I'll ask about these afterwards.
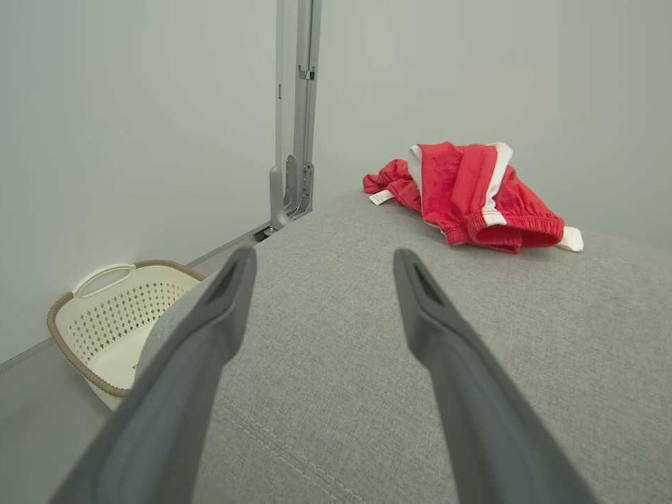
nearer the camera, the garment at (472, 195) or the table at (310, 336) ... the table
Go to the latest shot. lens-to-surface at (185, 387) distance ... 6.4 centimeters
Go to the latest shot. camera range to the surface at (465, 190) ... 39.2 centimeters
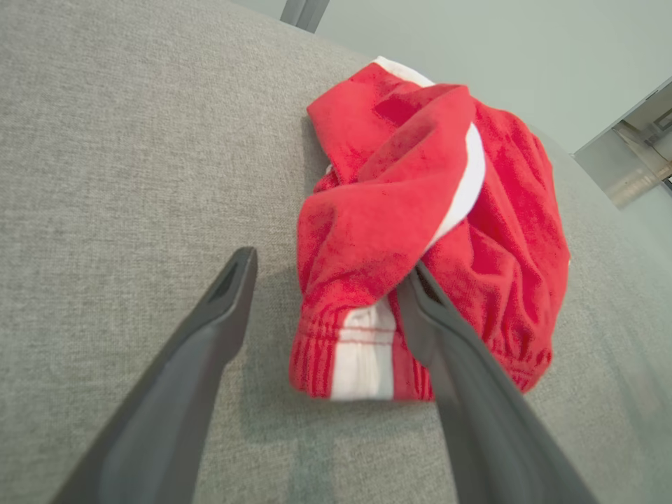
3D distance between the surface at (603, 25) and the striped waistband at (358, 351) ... 102.9 centimeters
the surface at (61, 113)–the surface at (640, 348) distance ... 41.5 centimeters
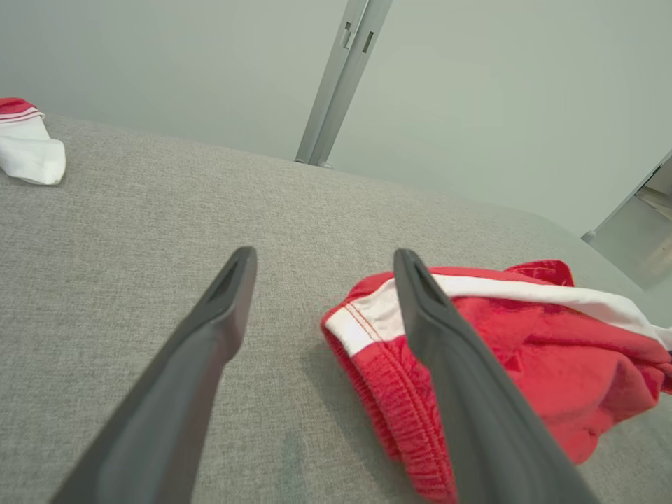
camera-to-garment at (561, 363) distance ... 18.9 centimeters
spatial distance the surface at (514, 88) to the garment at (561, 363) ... 73.4 centimeters
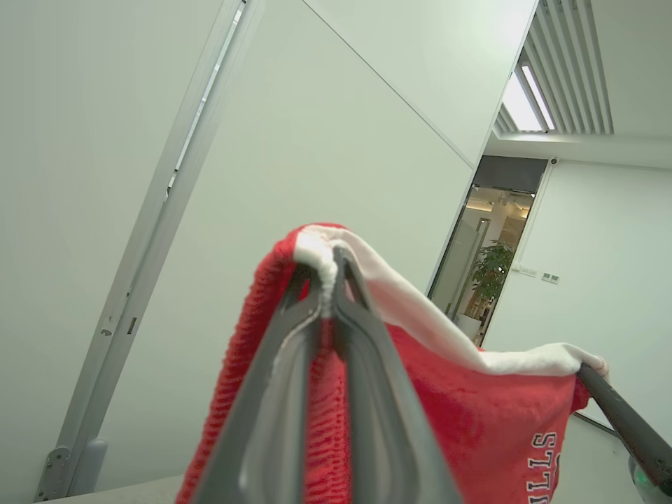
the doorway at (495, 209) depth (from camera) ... 416.9 centimeters
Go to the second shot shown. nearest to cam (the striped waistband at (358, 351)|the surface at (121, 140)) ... the striped waistband at (358, 351)
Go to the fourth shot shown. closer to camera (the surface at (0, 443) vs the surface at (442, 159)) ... the surface at (0, 443)
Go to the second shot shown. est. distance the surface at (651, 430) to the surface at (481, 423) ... 27.4 centimeters
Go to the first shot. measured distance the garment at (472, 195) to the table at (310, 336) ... 23.5 centimeters
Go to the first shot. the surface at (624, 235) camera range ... 72.4 centimeters
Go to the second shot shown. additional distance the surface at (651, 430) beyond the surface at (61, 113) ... 11.3 centimeters
